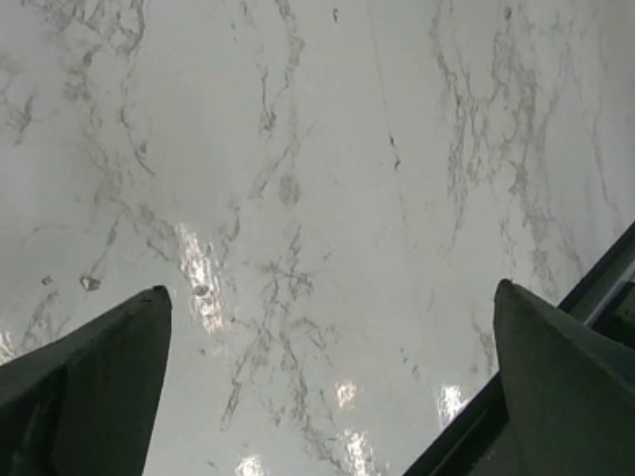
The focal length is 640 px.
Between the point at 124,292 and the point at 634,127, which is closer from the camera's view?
the point at 124,292

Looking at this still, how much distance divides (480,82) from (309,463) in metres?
0.249

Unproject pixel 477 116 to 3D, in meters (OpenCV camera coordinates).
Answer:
(0.100, -0.076, 0.394)

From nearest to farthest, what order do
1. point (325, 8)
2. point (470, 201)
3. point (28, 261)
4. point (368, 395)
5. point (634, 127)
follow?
point (28, 261), point (325, 8), point (368, 395), point (470, 201), point (634, 127)

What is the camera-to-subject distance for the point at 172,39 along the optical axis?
22.3 centimetres

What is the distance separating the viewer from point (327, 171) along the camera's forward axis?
0.287 metres

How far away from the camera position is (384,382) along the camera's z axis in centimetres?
32.6

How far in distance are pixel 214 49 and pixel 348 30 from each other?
0.273ft

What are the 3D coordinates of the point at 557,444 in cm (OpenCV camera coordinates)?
(4.0, 3.4, 10.5)

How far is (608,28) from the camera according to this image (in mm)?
589

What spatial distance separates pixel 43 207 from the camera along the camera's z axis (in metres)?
0.191

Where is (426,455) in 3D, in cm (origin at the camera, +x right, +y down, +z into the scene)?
(6.2, 12.3, 36.3)

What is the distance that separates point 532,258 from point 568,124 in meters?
0.128

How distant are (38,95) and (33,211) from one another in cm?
3.4

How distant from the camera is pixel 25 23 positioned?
0.185 meters

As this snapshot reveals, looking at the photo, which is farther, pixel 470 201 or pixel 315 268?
pixel 470 201

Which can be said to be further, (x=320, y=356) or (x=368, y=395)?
(x=368, y=395)

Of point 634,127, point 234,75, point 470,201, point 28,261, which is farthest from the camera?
point 634,127

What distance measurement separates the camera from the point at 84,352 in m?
0.102

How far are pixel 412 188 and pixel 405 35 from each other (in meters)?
0.080

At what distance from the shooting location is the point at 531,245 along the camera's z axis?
0.462 meters

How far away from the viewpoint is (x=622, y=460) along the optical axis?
0.081 meters

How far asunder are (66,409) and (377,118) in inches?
9.73
